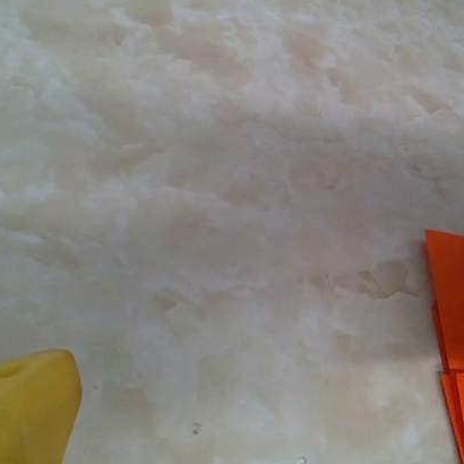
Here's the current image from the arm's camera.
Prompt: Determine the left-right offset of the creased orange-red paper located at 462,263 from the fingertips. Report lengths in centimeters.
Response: Right: 13.1 centimetres.

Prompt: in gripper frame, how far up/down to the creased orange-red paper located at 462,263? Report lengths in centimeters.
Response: Down: 9.9 centimetres.

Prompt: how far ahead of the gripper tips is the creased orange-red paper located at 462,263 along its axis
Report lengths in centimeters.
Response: 20.1 centimetres.

